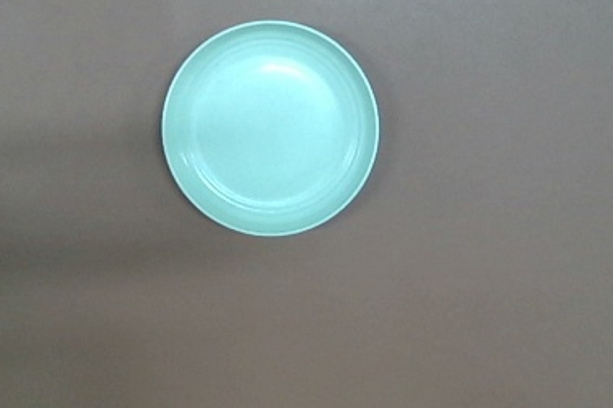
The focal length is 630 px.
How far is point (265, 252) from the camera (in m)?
0.628
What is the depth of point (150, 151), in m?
0.599
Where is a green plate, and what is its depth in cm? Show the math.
Pixel: (270, 109)
Opposite edges: (163, 128), (378, 128)
Span in pixels = 378 - 163 = 215 px
Real span ≈ 19.8 cm
Depth = focal length · real span / span in pixels = 630 · 19.8 / 215 = 58.0 cm
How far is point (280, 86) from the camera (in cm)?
57.7
